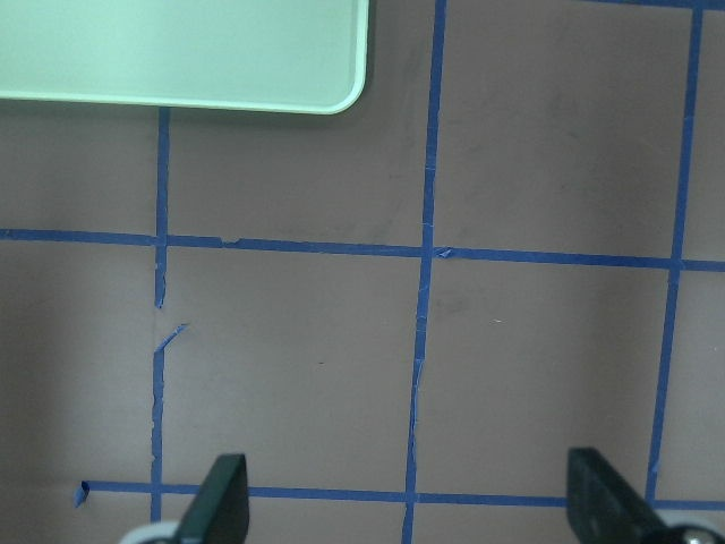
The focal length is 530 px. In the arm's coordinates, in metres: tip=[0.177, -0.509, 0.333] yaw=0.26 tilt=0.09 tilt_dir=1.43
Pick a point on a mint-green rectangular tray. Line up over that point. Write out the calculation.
Mint-green rectangular tray: at (270, 56)
Spot straight below the gripper: (369, 327)
Offset right in the picture ~ -0.082 m
Offset up in the picture ~ 0.244 m
Picture right, in the arm's axes = (cos(yaw), sin(yaw)) = (cos(0.26), sin(0.26)) = (0.966, 0.257)
Picture up, in the arm's axes = (-sin(yaw), cos(yaw)) = (-0.257, 0.966)
Move = offset right * picture right + offset up * picture up = -0.082 * (0.966, 0.257) + 0.244 * (-0.257, 0.966) = (-0.142, 0.215) m
New position = tip + move = (0.177, -0.509) + (-0.142, 0.215) = (0.035, -0.294) m
Distance to move = sqrt((-0.142)**2 + 0.215**2) = 0.258 m
Lined up before the move (within 0.02 m)? 0.258 >= 0.02, so no
